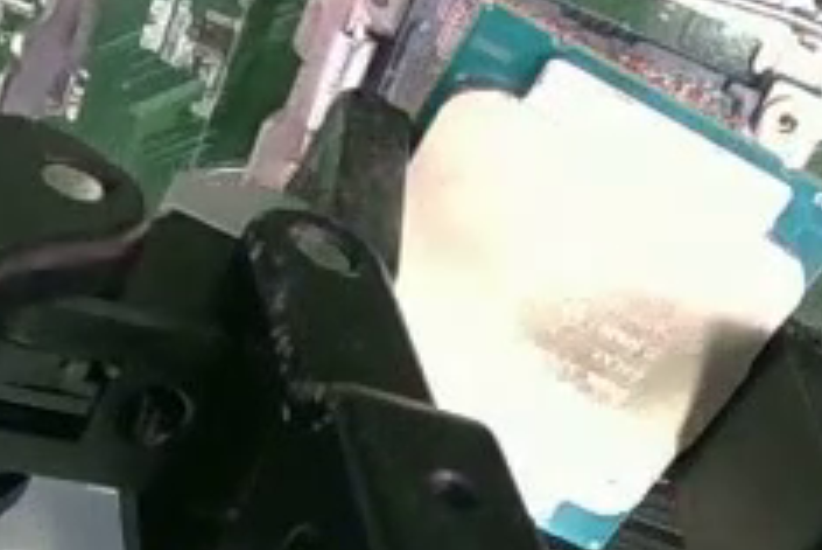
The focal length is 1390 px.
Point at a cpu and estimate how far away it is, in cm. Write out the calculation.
Location: (592, 296)
Opposite edges: (415, 154), (726, 391)
Size in the image = √((726 - 415)² + (391 - 154)²) = 391 px
True size ≈ 4.1 cm
Depth = focal length · true size / size in the image = 1390 · 4.1 / 391 = 14.6 cm
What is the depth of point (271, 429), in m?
0.096
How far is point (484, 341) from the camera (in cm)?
14.1
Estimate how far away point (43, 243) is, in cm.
9.6
